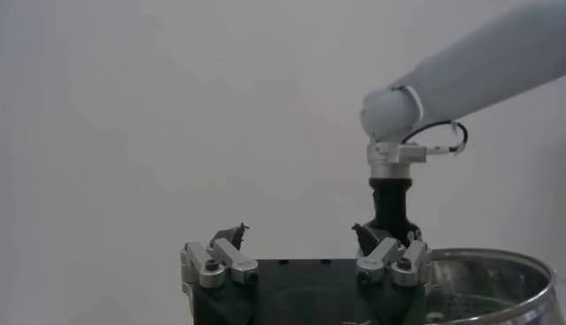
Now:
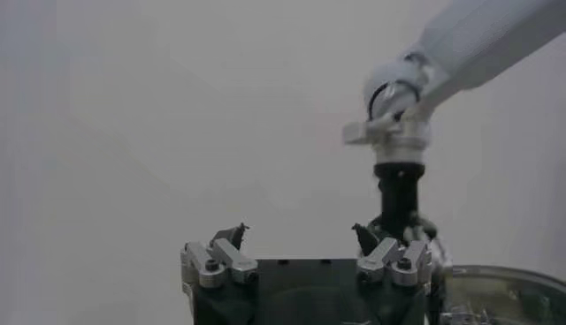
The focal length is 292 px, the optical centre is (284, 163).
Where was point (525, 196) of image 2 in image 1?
[509, 182]
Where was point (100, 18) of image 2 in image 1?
[87, 13]
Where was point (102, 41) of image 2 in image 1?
[90, 37]
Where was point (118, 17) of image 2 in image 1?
[106, 12]
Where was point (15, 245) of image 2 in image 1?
[11, 242]
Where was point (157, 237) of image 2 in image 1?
[153, 230]
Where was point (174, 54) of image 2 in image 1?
[164, 49]
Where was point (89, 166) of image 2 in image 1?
[82, 162]
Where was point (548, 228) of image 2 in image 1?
[530, 212]
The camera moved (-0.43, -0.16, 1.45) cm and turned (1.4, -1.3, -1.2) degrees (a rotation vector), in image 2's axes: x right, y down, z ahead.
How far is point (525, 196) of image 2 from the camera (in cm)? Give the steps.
Match in image 1: (509, 182)
Lens distortion: small
Corrected for the turn = (509, 182) rotated by (-1.4, 1.3, 1.2) degrees = (520, 194)
Parallax in x = 520 − 525 = -5 px, too small to triangulate
Depth ≈ 74.1 cm
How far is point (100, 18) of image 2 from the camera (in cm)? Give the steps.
Match in image 1: (87, 13)
Lens distortion: small
Corrected for the turn = (87, 13) rotated by (-1.4, 1.3, 1.2) degrees = (102, 20)
Parallax in x = 102 − 100 = 2 px, too small to triangulate
Depth ≈ 63.8 cm
